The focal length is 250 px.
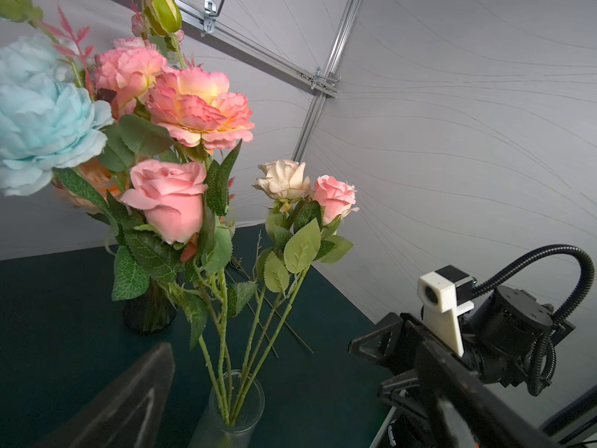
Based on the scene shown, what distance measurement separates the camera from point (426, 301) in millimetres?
280

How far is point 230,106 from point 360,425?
24.92 inches

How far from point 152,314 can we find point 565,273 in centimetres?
89.6

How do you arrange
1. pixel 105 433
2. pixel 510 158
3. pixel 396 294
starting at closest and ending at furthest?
pixel 105 433
pixel 510 158
pixel 396 294

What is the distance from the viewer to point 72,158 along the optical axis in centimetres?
13.5

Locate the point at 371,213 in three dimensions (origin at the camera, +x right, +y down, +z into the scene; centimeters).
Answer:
(24.7, -3.6, 86.3)

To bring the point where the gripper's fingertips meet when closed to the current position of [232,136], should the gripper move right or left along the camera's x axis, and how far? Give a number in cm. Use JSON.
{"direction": "left", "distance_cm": 4.3}

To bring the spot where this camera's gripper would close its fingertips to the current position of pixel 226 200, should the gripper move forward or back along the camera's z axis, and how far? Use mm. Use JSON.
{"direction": "forward", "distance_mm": 89}

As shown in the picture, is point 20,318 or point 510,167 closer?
point 20,318

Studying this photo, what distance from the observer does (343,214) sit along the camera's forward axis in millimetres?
321

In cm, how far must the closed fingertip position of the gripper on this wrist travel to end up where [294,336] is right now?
61.6

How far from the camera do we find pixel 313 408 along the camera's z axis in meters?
0.54

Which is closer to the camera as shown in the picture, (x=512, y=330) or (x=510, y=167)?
(x=512, y=330)

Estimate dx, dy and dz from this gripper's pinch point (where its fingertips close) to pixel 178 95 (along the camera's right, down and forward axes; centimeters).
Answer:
(-7.3, -12.4, 5.9)

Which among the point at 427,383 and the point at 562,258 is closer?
the point at 427,383

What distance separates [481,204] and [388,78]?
1.484ft

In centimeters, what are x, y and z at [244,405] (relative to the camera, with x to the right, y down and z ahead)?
(-6.8, 21.5, 32.5)

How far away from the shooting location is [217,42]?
618 millimetres

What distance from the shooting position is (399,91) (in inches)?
30.61

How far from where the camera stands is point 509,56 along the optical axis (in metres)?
0.60

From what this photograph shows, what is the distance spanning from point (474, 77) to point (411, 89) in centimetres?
15.7

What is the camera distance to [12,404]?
0.37 m

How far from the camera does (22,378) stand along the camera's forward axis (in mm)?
397

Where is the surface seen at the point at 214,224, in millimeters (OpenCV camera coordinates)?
(-63, 0, 187)

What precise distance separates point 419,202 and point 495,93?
0.30 m

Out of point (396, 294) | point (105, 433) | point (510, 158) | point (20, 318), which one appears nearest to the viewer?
point (105, 433)

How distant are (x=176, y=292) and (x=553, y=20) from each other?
88.5cm
